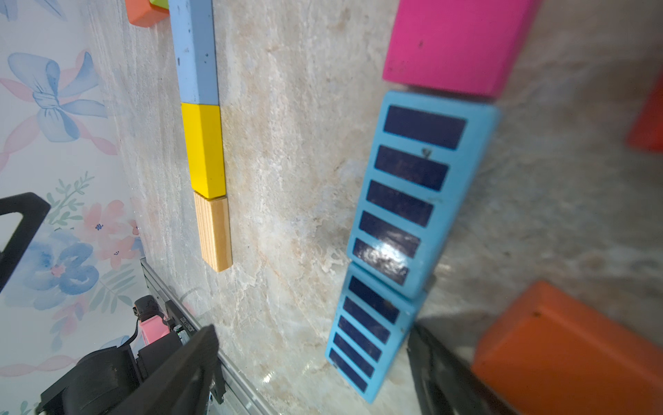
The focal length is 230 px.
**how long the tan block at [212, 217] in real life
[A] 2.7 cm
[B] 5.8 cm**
B

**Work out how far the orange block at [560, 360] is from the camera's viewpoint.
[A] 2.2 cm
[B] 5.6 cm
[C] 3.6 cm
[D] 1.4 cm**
B

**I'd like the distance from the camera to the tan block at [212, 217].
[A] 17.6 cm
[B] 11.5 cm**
A

